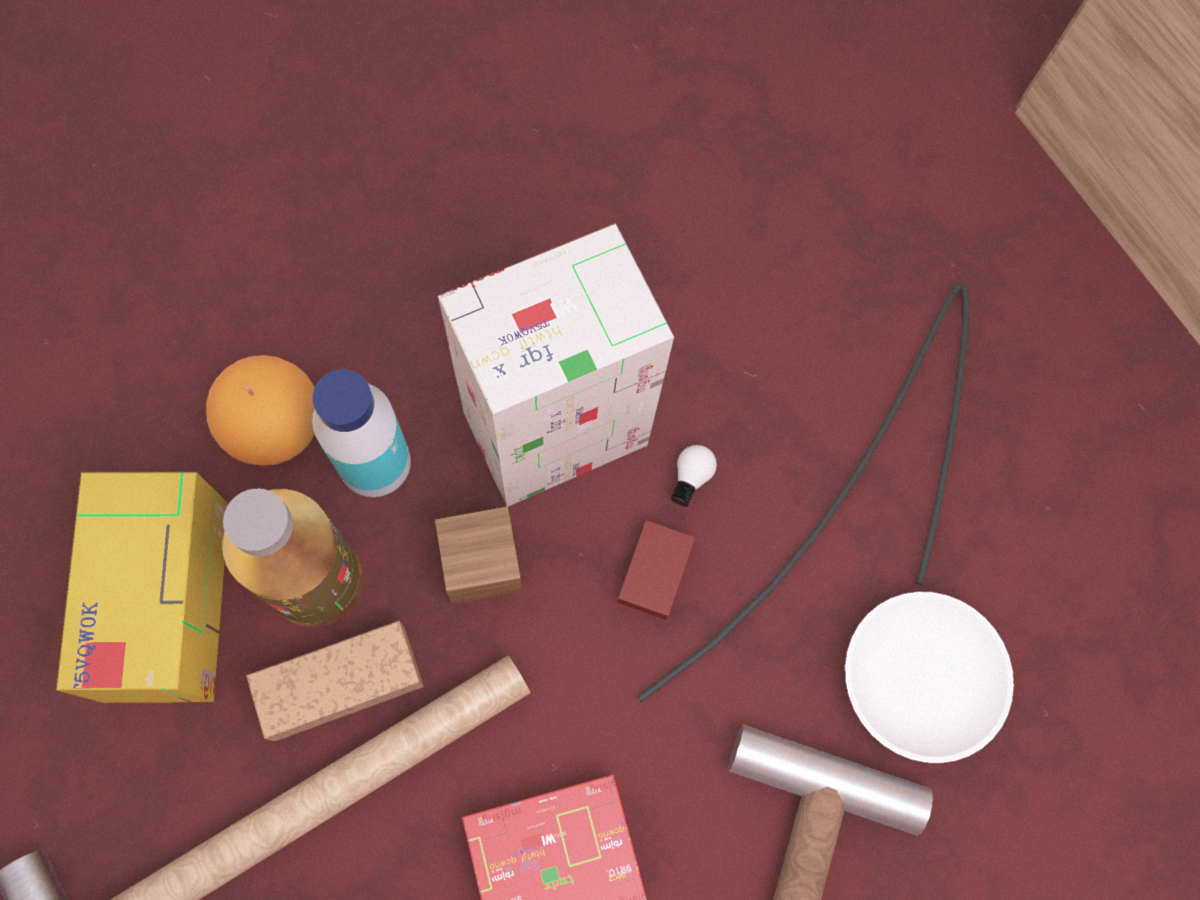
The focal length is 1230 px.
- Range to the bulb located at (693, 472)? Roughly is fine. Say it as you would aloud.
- Seventy-three centimetres.
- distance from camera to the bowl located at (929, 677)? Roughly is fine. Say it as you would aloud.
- Seventy-two centimetres.
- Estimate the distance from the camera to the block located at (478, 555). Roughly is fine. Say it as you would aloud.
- Sixty-nine centimetres.
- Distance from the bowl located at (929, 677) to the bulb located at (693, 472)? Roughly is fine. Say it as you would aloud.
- Eighteen centimetres.
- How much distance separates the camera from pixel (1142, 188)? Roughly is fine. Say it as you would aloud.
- Seventy-six centimetres.
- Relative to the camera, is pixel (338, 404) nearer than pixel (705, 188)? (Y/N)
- Y.
